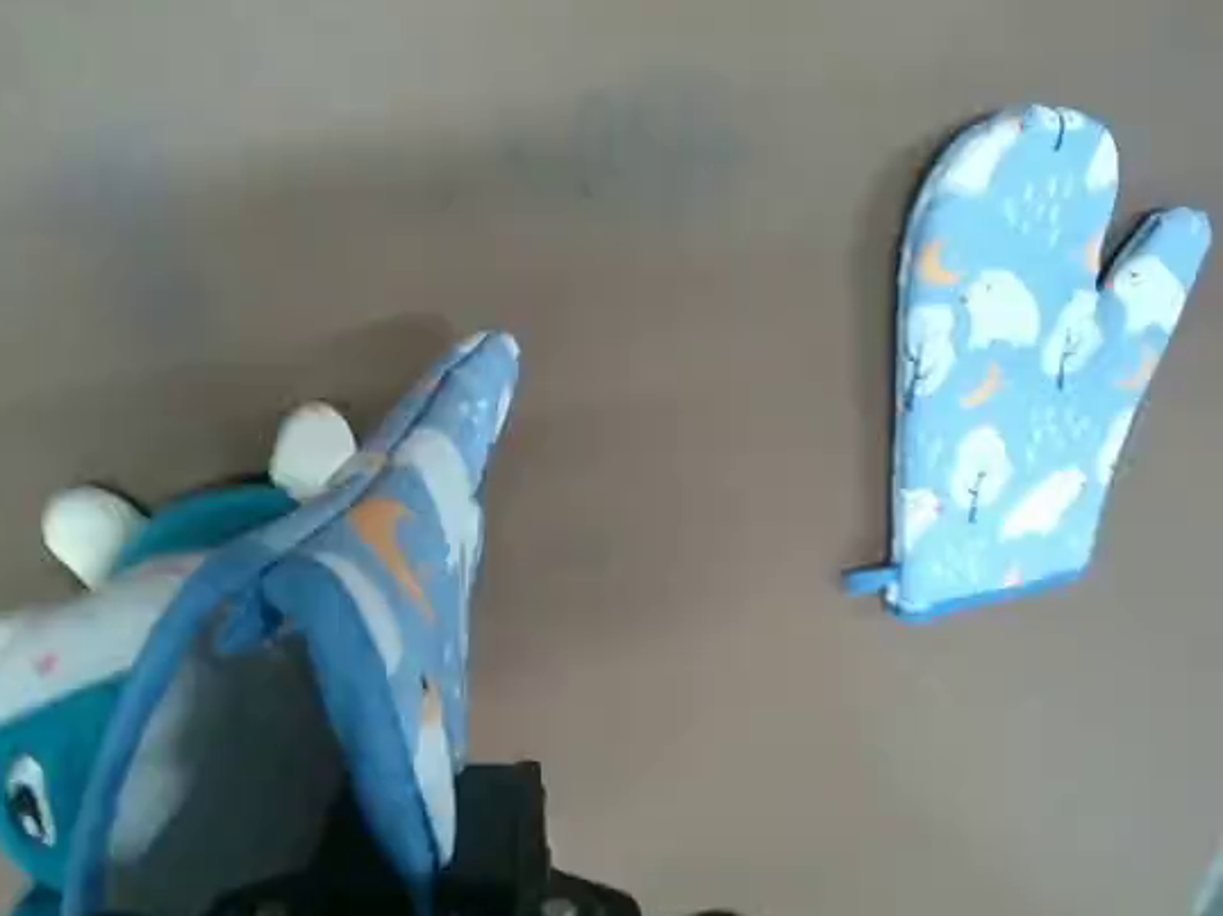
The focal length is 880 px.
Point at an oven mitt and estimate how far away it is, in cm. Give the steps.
Location: (1028, 348)
Edge pixels: (911, 618), (1100, 123)
Size in the image = √((1100 − 911)² + (618 − 123)²) = 530 px
Actual size ≈ 25.6 cm
Depth = focal length × actual size / size in the image = 880 × 25.6 / 530 = 42.5 cm
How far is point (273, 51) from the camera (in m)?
0.322
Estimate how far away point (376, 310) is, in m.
0.372
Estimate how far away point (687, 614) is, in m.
0.482
